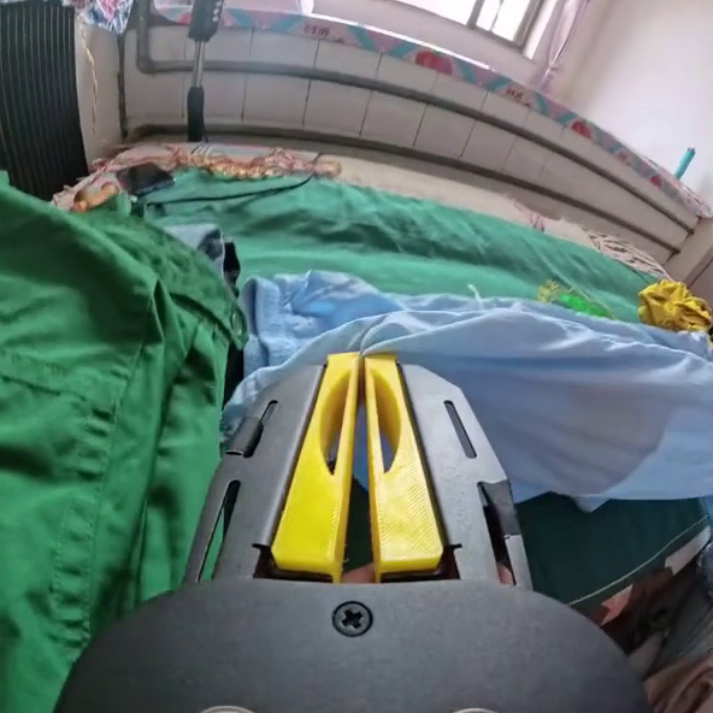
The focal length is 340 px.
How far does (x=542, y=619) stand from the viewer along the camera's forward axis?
43 millimetres

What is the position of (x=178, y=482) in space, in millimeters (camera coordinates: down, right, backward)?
(78, -111, -188)

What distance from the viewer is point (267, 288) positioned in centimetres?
48.2

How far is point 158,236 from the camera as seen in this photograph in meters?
0.287

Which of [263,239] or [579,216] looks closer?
[263,239]

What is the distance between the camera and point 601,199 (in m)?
2.010

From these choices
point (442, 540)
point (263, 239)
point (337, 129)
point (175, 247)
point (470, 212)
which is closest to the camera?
point (442, 540)

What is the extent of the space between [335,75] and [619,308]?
1575 mm

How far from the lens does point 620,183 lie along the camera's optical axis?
1.886 metres

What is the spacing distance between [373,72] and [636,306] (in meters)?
1.544

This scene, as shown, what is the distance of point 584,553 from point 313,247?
78.9 centimetres

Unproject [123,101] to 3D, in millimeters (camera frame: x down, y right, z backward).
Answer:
(-1180, -1084, -1085)

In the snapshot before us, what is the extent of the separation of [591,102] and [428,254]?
4.490 meters

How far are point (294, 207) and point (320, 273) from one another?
0.331 m

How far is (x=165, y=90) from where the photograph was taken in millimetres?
1131

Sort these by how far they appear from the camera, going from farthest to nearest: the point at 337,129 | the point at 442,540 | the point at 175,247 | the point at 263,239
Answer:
the point at 337,129 > the point at 263,239 > the point at 175,247 > the point at 442,540

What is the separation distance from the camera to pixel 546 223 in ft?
3.972

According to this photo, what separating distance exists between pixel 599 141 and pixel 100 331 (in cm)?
267.8

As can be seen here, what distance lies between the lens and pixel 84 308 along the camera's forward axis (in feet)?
0.650

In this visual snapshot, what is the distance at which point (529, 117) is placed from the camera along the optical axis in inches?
60.31

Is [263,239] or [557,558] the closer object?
[557,558]

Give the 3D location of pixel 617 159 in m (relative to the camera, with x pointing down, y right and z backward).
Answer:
(-1.396, 1.829, -1.730)

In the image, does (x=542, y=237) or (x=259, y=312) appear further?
(x=542, y=237)
